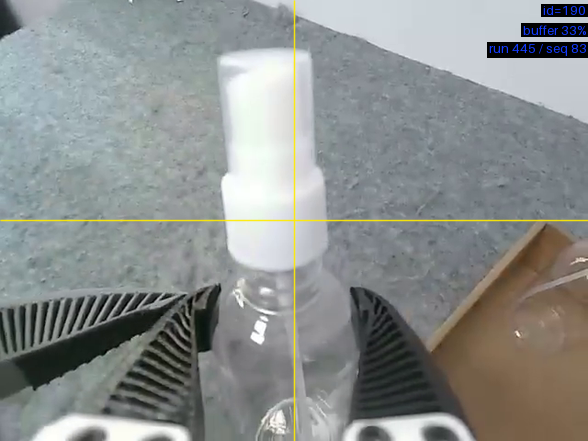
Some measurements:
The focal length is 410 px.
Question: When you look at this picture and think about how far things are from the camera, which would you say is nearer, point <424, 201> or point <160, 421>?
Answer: Point <160, 421>

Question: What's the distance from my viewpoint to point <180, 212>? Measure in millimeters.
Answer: 355 mm

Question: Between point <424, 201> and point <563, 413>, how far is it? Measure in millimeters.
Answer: 177 mm

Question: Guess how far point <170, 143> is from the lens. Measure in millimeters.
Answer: 402 mm

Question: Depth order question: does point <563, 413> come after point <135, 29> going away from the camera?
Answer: No

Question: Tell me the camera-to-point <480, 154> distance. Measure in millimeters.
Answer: 382 mm

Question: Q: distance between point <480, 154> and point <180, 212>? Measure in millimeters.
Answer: 274 mm

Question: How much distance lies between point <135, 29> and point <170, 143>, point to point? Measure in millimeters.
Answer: 216 mm

